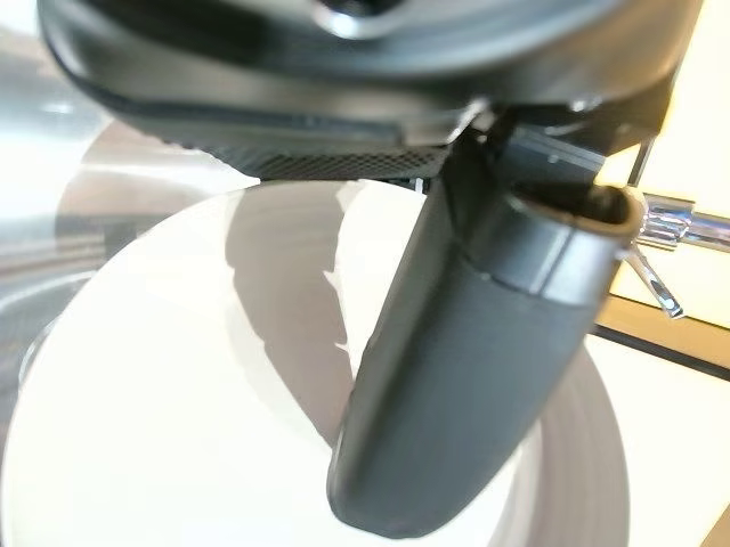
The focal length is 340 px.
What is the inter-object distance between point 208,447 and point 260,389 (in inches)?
0.92

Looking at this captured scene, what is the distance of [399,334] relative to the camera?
0.206 ft

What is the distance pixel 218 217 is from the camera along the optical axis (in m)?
0.119

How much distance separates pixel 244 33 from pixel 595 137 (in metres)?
0.049

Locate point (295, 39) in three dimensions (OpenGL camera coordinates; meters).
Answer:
(-0.010, 0.032, -0.045)

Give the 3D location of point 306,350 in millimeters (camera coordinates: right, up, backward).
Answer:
(-26, -24, -132)

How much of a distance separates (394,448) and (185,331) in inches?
3.37

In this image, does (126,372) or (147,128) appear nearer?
(147,128)

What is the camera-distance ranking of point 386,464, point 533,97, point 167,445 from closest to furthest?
point 533,97 → point 386,464 → point 167,445

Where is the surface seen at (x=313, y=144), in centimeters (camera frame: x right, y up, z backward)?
(-1.0, 2.4, -5.8)

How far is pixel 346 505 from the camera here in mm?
87

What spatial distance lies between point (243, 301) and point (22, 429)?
70mm

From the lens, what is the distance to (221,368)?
12.3 cm

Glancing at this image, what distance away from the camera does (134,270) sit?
11.2 centimetres

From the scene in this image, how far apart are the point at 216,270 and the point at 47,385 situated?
57mm

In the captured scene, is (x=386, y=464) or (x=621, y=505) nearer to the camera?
(x=386, y=464)

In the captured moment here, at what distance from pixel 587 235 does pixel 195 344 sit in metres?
0.121

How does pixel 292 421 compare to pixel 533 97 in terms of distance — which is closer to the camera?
pixel 533 97

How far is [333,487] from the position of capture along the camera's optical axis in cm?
9.0

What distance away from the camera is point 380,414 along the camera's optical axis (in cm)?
7.0

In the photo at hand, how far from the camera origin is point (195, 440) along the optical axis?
0.363 ft

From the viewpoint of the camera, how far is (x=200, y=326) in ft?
0.399

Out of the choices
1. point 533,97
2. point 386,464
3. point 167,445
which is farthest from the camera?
point 167,445
